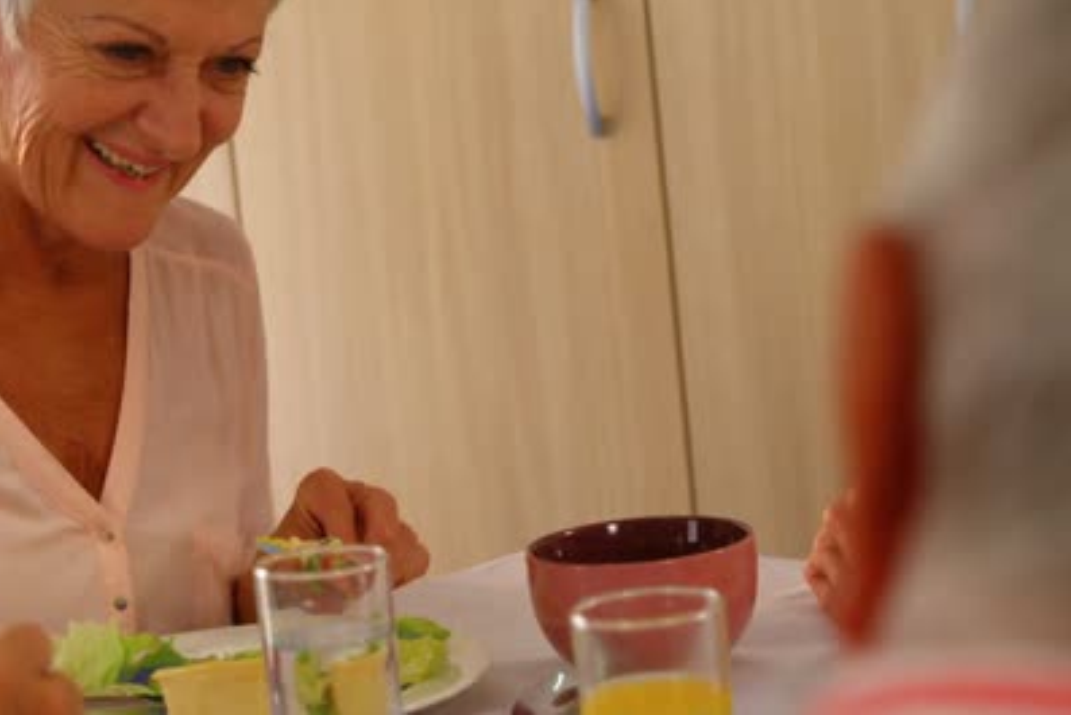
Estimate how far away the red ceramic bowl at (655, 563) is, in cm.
265.8
